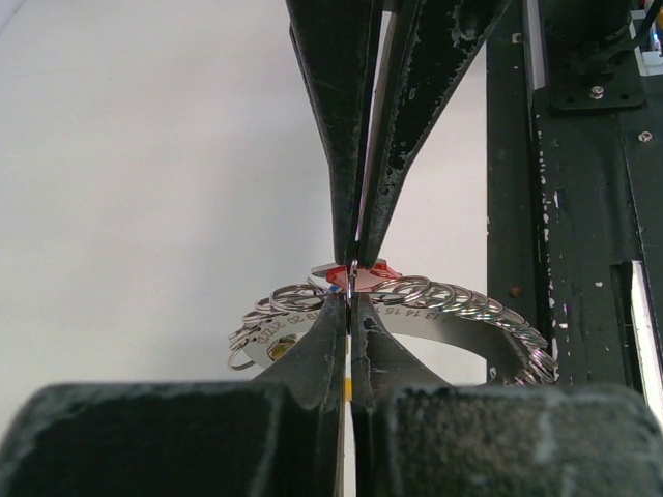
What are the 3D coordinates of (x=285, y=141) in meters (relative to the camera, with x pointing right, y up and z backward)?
(-0.043, 0.102, -0.428)

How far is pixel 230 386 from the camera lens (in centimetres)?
3.4

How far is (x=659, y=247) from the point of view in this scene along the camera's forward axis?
0.282 metres

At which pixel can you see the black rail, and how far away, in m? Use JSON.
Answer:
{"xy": [586, 259], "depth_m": 0.294}

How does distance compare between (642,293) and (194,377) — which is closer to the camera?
(642,293)

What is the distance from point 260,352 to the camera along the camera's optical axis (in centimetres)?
17.8

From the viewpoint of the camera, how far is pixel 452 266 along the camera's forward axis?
0.320m

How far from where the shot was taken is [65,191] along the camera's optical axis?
473 mm

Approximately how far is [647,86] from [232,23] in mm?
452

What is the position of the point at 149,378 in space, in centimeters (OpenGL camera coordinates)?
(-13.6, -9.8, -34.1)

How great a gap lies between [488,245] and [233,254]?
0.671 feet

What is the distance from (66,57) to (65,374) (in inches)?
17.83

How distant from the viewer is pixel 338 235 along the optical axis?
0.130m

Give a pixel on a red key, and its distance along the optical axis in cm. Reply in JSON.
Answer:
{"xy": [338, 275], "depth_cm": 15.5}

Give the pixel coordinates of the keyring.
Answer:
(452,311)

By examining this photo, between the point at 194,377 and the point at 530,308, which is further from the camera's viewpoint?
the point at 194,377

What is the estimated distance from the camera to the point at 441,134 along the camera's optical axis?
0.383 m

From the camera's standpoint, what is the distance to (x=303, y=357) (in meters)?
0.091

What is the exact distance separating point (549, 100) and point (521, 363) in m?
0.268

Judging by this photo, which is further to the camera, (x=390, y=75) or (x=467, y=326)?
(x=467, y=326)
